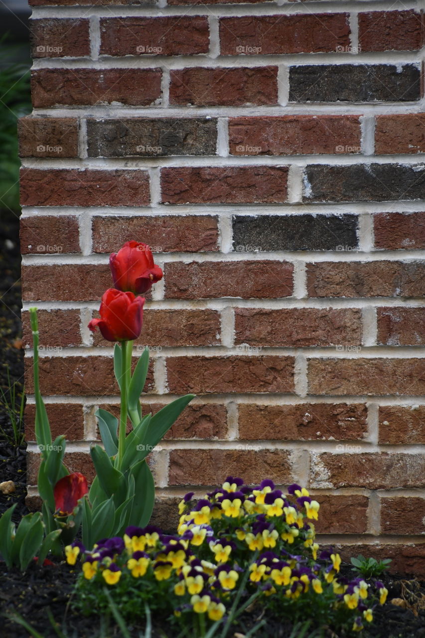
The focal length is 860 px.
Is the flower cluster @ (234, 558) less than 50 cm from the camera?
Nope
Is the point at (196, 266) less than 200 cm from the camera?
Yep
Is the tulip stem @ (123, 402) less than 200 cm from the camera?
Yep
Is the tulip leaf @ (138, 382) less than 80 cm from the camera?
Nope
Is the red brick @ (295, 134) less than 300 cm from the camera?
Yep
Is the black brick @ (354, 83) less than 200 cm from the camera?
Yep
